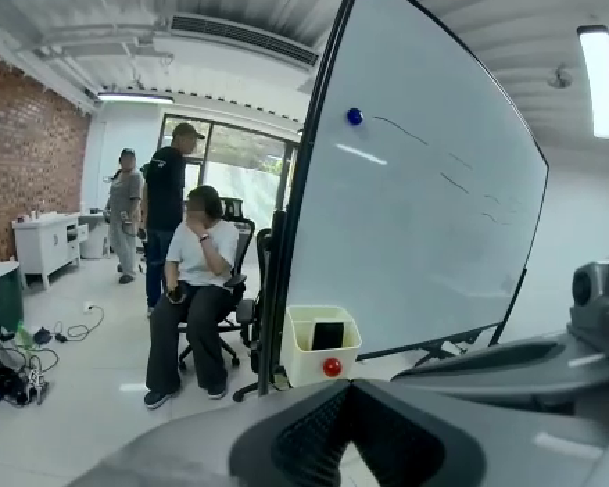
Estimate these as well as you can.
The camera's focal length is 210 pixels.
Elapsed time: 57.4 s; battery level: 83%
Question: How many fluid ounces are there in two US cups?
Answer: 16 fluid ounces

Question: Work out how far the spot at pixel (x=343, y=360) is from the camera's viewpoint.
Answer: 0.305 metres

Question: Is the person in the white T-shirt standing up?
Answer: No, that person is sitting on a chair.

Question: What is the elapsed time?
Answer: The elapsed time is 57.4 seconds.

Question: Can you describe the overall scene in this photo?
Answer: This is a bright indoor room with a pale floor, a brick wall on the left and large windows at the back. Two people are standing and one is seated near a big whiteboard, while a gripper takes up the foreground. Cables and other items lie on the floor at the left.

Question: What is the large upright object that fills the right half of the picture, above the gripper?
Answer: It is a whiteboard with a dark frame.

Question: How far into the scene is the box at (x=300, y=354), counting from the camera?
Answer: 0.289 metres

